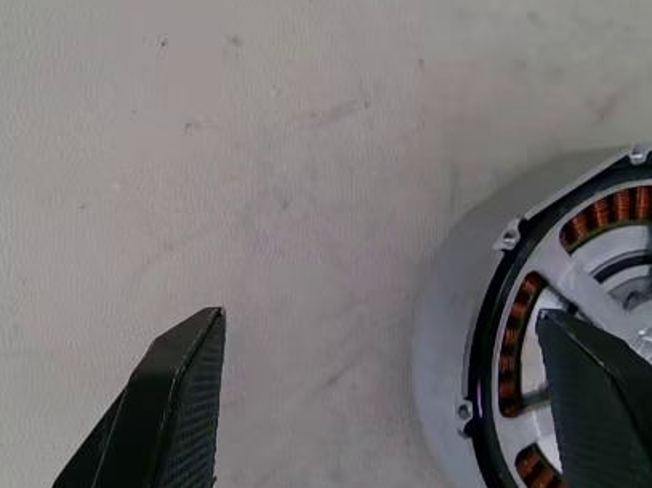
### Give the depth of the motor housing @ (458, 336) relative to the camera. [mm]
117 millimetres

### Compute the norm of the vector from pixel (170, 140) to the motor housing @ (458, 336). [mm]
64 millimetres

### Depth to pixel (130, 42), please. [mm]
115 millimetres

### what is distance of pixel (228, 74) to the camera
[mm]
120 millimetres

### If I'm looking through this camera, how far away is pixel (457, 269) in mm?
123 millimetres

